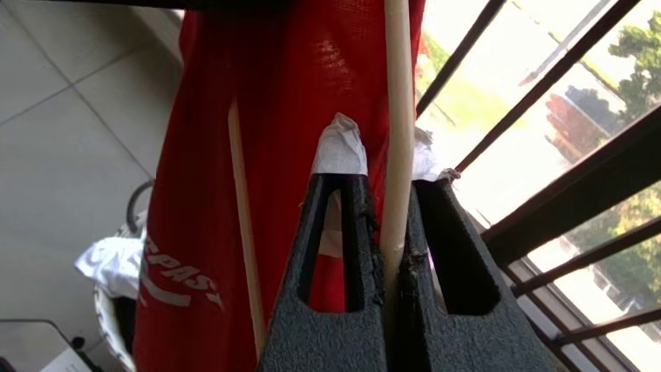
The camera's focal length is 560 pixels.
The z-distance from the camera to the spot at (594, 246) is 0.926 meters.
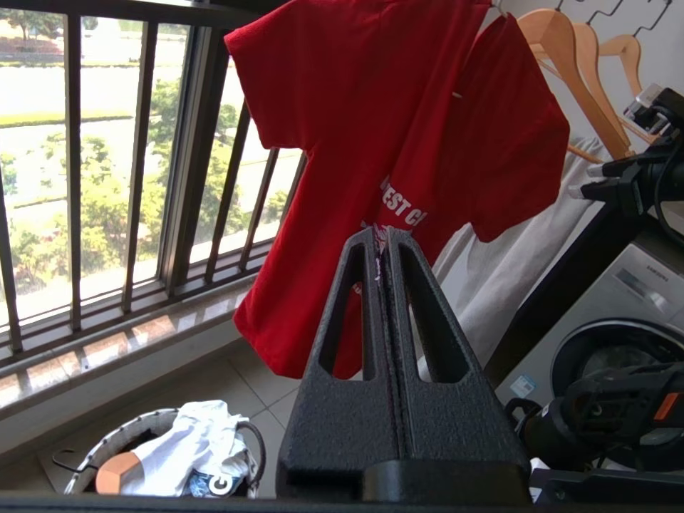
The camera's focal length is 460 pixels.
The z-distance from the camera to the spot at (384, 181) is 0.682 meters.
